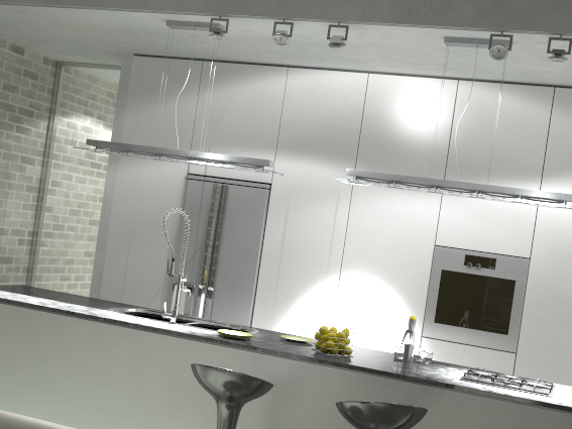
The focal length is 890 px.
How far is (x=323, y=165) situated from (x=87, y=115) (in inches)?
107

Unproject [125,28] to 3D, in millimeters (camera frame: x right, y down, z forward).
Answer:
(-1203, -1390, 6718)

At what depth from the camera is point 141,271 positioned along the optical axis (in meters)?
7.57

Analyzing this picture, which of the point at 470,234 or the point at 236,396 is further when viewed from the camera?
the point at 470,234

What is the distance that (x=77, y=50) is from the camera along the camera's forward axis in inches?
315

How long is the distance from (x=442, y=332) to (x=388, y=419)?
2555 mm

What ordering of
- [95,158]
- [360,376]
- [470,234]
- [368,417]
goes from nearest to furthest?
1. [368,417]
2. [360,376]
3. [470,234]
4. [95,158]

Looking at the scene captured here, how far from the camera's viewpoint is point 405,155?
6910mm

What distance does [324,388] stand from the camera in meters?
5.04

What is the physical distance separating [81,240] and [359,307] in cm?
302

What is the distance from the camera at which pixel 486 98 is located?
674 centimetres

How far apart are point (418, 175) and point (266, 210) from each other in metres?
1.25

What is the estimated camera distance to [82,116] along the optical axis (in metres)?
8.60

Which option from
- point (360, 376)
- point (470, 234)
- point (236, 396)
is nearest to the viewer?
point (236, 396)

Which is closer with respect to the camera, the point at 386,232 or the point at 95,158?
the point at 386,232

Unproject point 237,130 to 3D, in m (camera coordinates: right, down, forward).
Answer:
(-0.40, -0.69, 7.37)

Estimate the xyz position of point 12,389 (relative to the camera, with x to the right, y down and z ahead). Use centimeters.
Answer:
(-176, 112, 570)

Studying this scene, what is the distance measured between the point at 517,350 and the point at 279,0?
3.07 m

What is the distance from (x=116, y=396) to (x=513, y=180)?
327 cm

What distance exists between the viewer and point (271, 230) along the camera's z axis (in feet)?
23.7

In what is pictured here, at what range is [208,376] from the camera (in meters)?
4.59

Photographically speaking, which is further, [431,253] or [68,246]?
[68,246]

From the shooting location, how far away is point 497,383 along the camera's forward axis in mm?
5055
